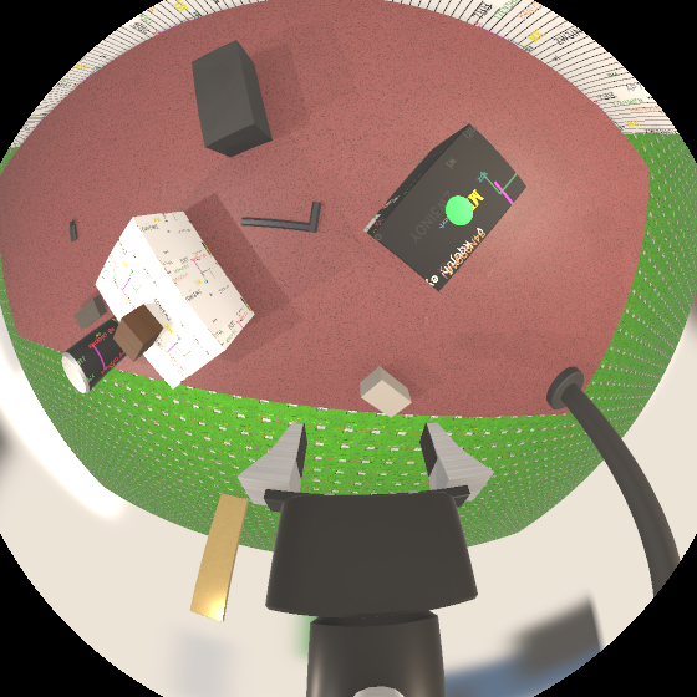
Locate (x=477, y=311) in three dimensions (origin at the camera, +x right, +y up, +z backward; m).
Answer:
(0.157, 0.045, -0.270)

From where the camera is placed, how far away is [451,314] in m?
0.27

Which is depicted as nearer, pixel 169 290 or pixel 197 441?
pixel 169 290

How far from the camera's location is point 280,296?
26.2 centimetres

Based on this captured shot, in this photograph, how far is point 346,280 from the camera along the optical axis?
25.4cm

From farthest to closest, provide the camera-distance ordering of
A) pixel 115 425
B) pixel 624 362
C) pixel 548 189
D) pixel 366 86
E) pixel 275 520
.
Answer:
pixel 275 520 > pixel 115 425 > pixel 624 362 > pixel 548 189 > pixel 366 86

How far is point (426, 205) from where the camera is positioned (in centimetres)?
13.9

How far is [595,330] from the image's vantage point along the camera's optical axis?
0.28 meters

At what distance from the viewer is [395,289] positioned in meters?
0.26

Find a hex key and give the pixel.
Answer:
(288, 224)

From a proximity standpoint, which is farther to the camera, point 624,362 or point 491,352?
point 624,362

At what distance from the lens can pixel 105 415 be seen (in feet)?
4.47

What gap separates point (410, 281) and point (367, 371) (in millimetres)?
125

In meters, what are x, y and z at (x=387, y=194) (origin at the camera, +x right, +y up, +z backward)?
(0.039, 0.152, -0.208)

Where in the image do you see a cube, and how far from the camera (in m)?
(137,331), 0.156 m

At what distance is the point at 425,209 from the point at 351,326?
0.535 feet

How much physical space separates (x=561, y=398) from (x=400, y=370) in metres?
0.33

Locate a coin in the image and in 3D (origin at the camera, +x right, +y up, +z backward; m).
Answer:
(458, 210), at (0.075, 0.093, -0.137)

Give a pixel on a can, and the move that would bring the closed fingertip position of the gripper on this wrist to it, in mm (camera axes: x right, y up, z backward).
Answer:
(92, 356), offset (-342, 39, -60)

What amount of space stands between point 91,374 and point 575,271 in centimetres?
67.4

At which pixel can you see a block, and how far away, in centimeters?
[385, 392], 29.3 centimeters

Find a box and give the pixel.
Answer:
(426, 202)

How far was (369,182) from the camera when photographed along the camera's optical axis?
0.20 m
